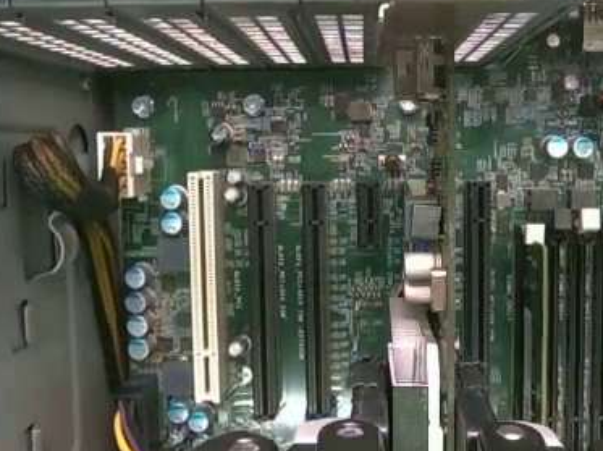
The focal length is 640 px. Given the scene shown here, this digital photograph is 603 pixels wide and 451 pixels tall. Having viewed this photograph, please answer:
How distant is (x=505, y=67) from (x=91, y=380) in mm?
193

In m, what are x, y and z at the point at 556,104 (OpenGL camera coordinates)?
(0.097, 0.046, -0.231)

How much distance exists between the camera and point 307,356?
0.251m

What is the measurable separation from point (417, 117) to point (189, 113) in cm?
8.7

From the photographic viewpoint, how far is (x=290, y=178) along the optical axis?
24.5 centimetres

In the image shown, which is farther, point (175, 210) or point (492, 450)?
point (175, 210)

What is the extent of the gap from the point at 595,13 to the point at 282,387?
18.1 cm

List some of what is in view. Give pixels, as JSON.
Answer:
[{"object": "gpu", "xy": [413, 366]}]

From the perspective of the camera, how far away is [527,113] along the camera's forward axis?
0.233 meters

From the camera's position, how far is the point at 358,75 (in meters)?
0.238

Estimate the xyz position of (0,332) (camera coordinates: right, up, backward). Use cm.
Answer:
(-8.4, -3.0, -19.0)

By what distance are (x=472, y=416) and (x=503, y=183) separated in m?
0.137

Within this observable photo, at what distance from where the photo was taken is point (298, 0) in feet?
0.437

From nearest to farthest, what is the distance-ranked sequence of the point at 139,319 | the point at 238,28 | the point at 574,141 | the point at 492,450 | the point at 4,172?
1. the point at 492,450
2. the point at 238,28
3. the point at 4,172
4. the point at 574,141
5. the point at 139,319

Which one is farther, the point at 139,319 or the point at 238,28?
the point at 139,319

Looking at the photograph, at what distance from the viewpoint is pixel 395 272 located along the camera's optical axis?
24.5 cm

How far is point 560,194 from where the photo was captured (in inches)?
9.24

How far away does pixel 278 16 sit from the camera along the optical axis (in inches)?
5.85
